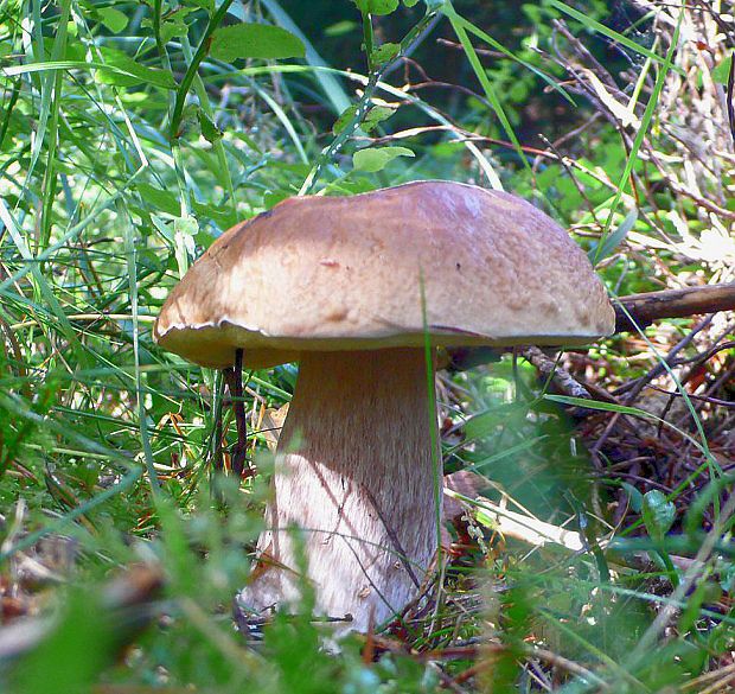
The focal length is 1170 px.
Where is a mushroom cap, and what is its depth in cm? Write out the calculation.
Location: (384, 278)
Edges: (167, 299), (590, 267)
Span in pixels = √((590 - 167)² + (299 - 267)²) = 424 px
Physical span ≈ 11.9 cm
Distance from the camera = focal length × physical span / span in pixels = 1170 × 11.9 / 424 = 32.8 cm
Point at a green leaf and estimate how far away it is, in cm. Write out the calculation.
Location: (255, 43)
Edges: (212, 42), (302, 44)
Span in pixels = √((302 - 212)² + (44 - 42)²) = 90 px
Physical span ≈ 3.0 cm
Distance from the camera = focal length × physical span / span in pixels = 1170 × 3.0 / 90 = 39.0 cm
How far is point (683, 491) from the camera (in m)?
0.448
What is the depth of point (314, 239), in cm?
32.6
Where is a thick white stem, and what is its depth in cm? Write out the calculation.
Location: (352, 486)
Edges: (336, 615), (371, 351)
Span in pixels = √((371 - 336)² + (615 - 351)²) = 266 px
Physical span ≈ 8.4 cm
Distance from the camera = focal length × physical span / span in pixels = 1170 × 8.4 / 266 = 36.9 cm
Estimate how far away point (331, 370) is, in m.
0.374
